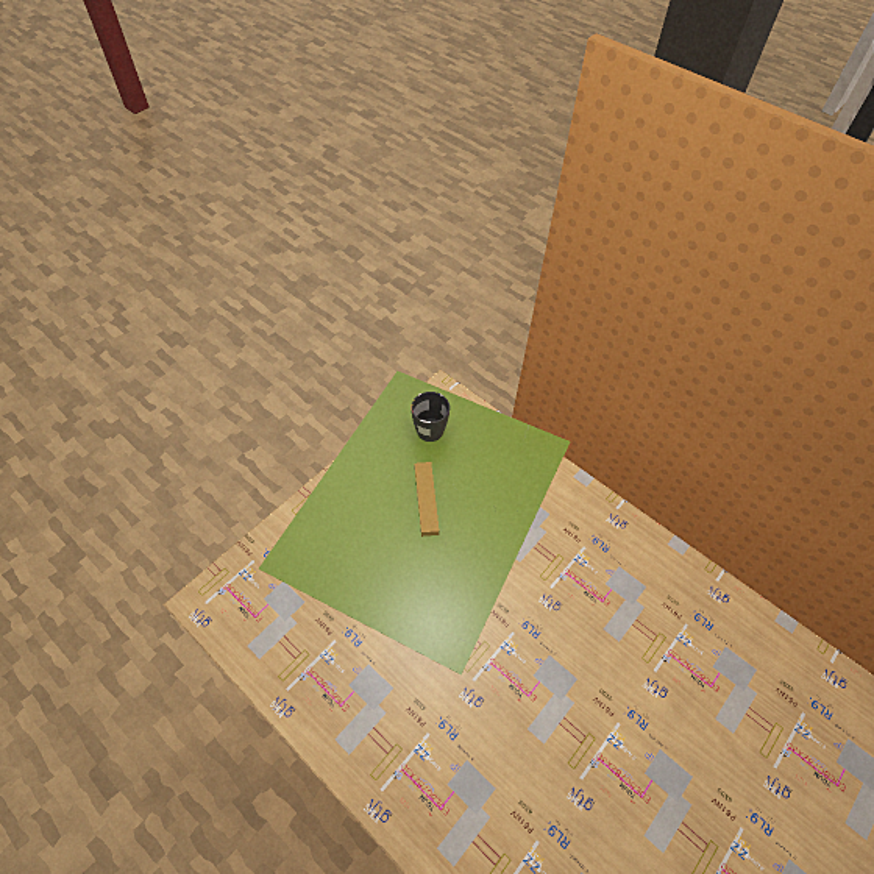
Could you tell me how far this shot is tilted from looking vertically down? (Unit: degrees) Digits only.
34
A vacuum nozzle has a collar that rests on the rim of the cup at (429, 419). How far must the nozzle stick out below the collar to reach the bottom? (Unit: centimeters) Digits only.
6.0
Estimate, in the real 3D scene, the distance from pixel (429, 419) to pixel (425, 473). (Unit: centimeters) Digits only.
10.9
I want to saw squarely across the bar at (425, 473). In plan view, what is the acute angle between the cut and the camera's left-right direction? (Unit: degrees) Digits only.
8
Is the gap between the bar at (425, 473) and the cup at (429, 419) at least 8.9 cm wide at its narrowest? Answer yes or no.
no
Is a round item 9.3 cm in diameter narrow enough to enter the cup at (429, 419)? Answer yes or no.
no
